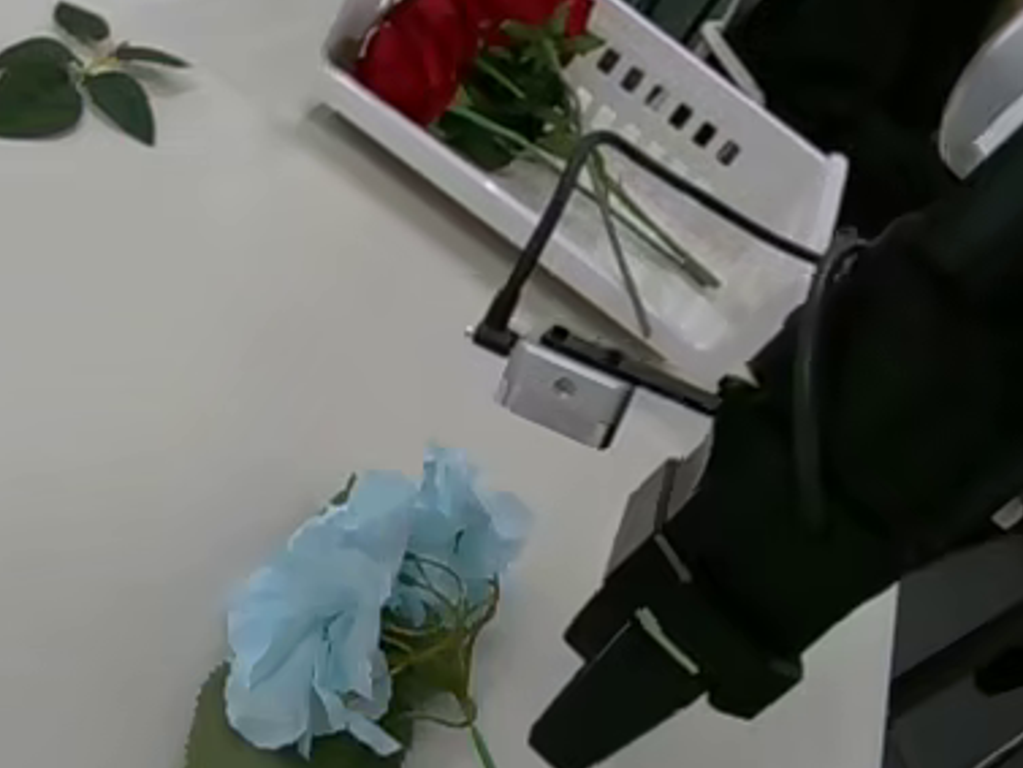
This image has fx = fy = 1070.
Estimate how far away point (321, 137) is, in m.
0.71
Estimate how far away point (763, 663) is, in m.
0.32
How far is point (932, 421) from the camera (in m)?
0.29
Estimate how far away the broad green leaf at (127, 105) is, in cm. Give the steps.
Actual size ≈ 4.8 cm
Edges: (95, 73), (153, 131)
Apparent size = √((153 − 95)² + (131 − 73)²) = 82 px
Distance = focal length × actual size / apparent size = 1070 × 4.8 / 82 = 62.6 cm
